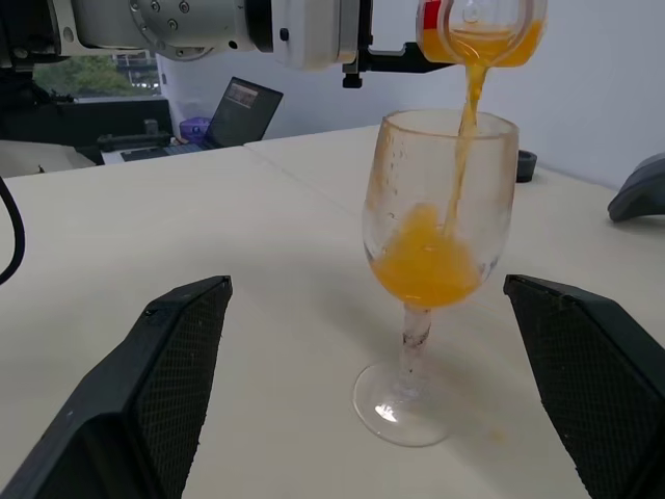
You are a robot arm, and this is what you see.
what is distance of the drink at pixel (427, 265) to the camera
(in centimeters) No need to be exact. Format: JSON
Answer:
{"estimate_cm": 18}
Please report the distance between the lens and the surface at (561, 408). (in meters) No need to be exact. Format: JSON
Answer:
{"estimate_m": 0.08}
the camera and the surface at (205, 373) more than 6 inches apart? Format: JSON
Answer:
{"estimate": false}
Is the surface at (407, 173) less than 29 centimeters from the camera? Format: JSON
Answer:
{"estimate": true}
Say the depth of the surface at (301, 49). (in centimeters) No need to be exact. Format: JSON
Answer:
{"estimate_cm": 21}
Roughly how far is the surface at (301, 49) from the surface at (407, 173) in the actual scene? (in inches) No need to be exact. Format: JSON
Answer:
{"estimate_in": 4}
